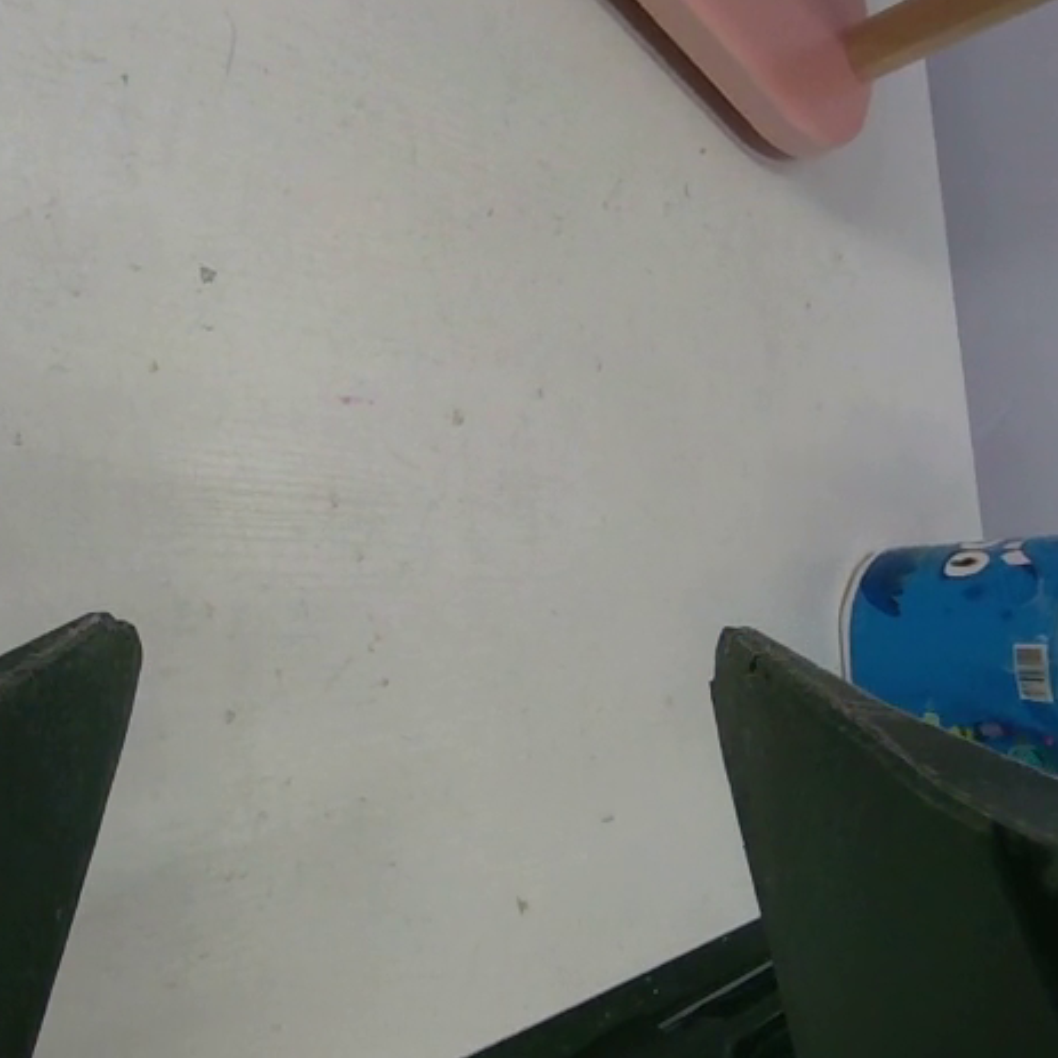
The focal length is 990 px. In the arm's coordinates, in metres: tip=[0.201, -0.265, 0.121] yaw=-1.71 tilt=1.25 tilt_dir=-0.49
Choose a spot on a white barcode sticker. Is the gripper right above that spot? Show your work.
White barcode sticker: pixel (1027, 654)
Spot straight below the gripper: (89, 673)
Gap right in the picture ≈ 0.370 m
Gap up in the picture ≈ 0.024 m
Picture right, in the arm's axes = (cos(yaw), sin(yaw)) = (cos(-1.71), sin(-1.71)) = (-0.139, -0.990)
Picture up, in the arm's axes = (-sin(yaw), cos(yaw)) = (0.990, -0.139)
Move = gap right · picture right + gap up · picture up = 0.370 · (-0.139, -0.990) + 0.024 · (0.990, -0.139) = (-0.028, -0.370) m
New position = tip + move = (0.201, -0.265) + (-0.028, -0.370) = (0.173, -0.635) m
Length of the move = √((-0.028)² + (-0.370)²) = 0.371 m
Lined up (within 0.02 m)? 0.371 ≥ 0.02, so no
